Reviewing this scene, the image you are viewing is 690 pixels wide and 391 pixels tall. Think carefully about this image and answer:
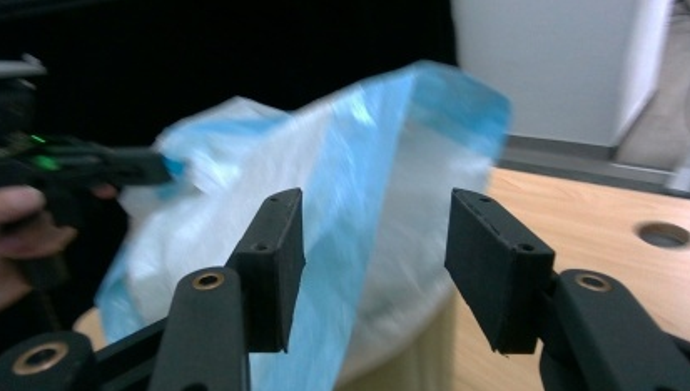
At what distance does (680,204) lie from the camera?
0.440m

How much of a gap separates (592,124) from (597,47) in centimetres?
33.4

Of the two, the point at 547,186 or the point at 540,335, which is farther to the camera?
the point at 547,186

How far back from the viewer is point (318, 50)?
1535 millimetres

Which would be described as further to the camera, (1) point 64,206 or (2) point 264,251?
(1) point 64,206

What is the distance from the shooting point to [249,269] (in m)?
0.071

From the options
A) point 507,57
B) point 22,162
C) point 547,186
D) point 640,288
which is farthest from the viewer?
point 507,57

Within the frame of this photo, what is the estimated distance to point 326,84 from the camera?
161.0cm

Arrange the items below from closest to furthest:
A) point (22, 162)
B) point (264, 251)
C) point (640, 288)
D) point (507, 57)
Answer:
point (264, 251) → point (22, 162) → point (640, 288) → point (507, 57)

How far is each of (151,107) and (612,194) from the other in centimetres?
119.2

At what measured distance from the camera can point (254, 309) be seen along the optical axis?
74mm

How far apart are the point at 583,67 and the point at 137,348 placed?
1.892m

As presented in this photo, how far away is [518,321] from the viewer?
7.3 centimetres

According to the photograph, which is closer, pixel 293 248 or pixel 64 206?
pixel 293 248

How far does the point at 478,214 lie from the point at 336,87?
1647mm

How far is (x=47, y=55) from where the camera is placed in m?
0.908

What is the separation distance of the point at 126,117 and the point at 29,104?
964 mm

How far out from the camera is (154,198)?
0.887ft

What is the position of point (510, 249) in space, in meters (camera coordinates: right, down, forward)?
(0.032, 0.011, 0.071)

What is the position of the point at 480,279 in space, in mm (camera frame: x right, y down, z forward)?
(31, 19, 83)

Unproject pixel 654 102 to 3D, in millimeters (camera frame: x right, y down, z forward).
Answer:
(1710, -513, 1998)

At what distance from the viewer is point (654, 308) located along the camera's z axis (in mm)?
333

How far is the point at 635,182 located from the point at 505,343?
178.8cm
